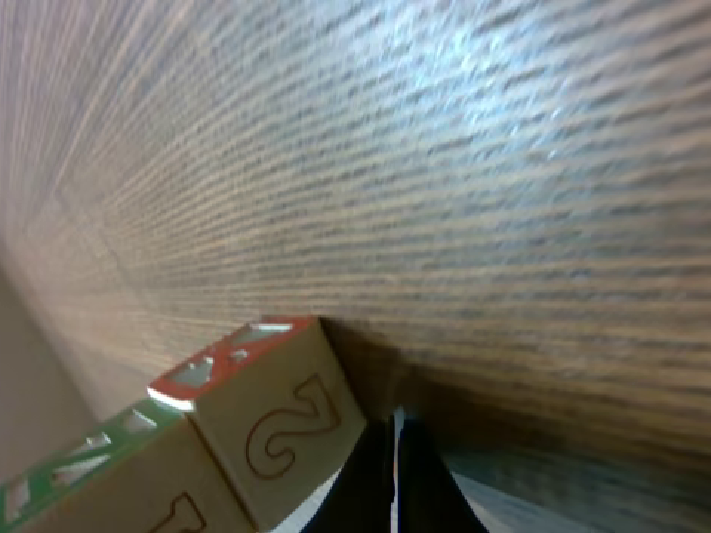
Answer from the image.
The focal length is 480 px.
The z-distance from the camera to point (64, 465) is 0.086m.
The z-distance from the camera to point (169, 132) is 0.116m.
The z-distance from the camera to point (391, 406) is 0.099m.
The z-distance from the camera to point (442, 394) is 0.085m.
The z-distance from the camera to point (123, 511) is 0.077m.
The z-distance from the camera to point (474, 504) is 0.093m.
